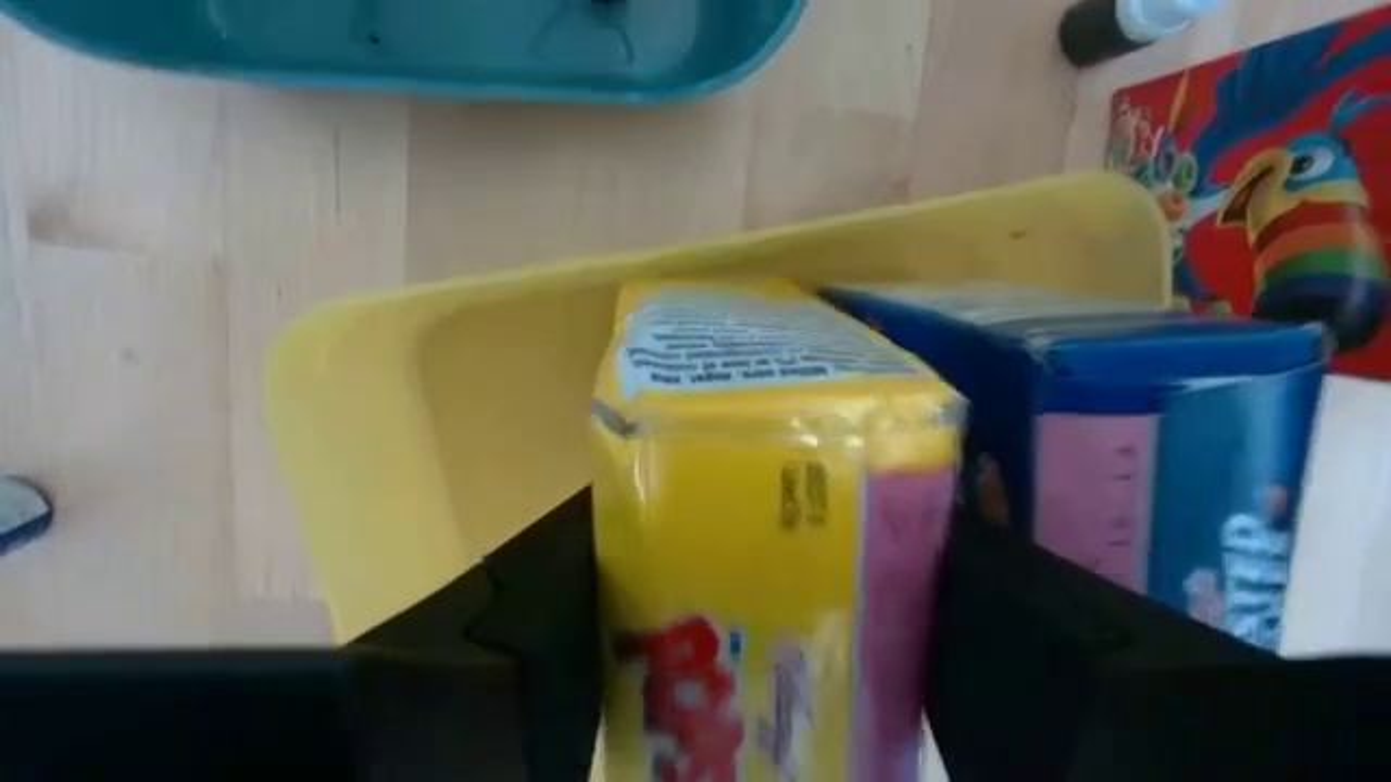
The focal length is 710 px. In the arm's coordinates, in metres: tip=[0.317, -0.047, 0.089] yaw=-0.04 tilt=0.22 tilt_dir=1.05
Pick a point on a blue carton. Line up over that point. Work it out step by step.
Blue carton: pixel (1153, 478)
Where the gripper would land: (761, 508)
Gap right in the image ~ 0.043 m
Gap up in the image ~ 0.012 m
Image right, in the arm's axes = (cos(yaw), sin(yaw)) = (cos(-0.04), sin(-0.04)) = (0.999, -0.040)
Image up, in the arm's axes = (-sin(yaw), cos(yaw)) = (0.040, 0.999)
Move = gap right * image right + gap up * image up = 0.043 * (0.999, -0.040) + 0.012 * (0.040, 0.999) = (0.043, 0.010) m
New position = tip + move = (0.317, -0.047) + (0.043, 0.010) = (0.360, -0.037) m
Length of the move = sqrt(0.043**2 + 0.010**2) = 0.044 m
Lined up before moving (within 0.02 m)? 0.044 >= 0.02, so no
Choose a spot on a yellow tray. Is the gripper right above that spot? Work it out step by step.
Yellow tray: pixel (437, 413)
Where the gripper would land: (761, 508)
Gap right in the image ~ -0.074 m
Gap up in the image ~ -0.005 m (as if seen from straight overhead; perspective puts the point's pixel above the landing spot)
Image right, in the arm's axes = (cos(yaw), sin(yaw)) = (cos(-0.04), sin(-0.04)) = (0.999, -0.040)
Image up, in the arm's axes = (-sin(yaw), cos(yaw)) = (0.040, 0.999)
Move = gap right * image right + gap up * image up = -0.074 * (0.999, -0.040) + (-0.005) * (0.040, 0.999) = (-0.074, -0.002) m
New position = tip + move = (0.317, -0.047) + (-0.074, -0.002) = (0.243, -0.049) m
Length of the move = sqrt((-0.074)**2 + (-0.002)**2) = 0.074 m
Lined up (within 0.02 m)? 0.074 >= 0.02, so no
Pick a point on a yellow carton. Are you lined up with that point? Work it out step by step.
Yellow carton: pixel (761, 500)
Where the gripper would land: (761, 508)
Gap right in the image ~ -0.007 m
Gap up in the image ~ 0.014 m
Image right, in the arm's axes = (cos(yaw), sin(yaw)) = (cos(-0.04), sin(-0.04)) = (0.999, -0.040)
Image up, in the arm's axes = (-sin(yaw), cos(yaw)) = (0.040, 0.999)
Move = gap right * image right + gap up * image up = -0.007 * (0.999, -0.040) + 0.014 * (0.040, 0.999) = (-0.006, 0.014) m
New position = tip + move = (0.317, -0.047) + (-0.006, 0.014) = (0.311, -0.033) m
Length of the move = sqrt((-0.006)**2 + 0.014**2) = 0.015 m
Lined up (within 0.02 m)? 0.015 < 0.02, so yes
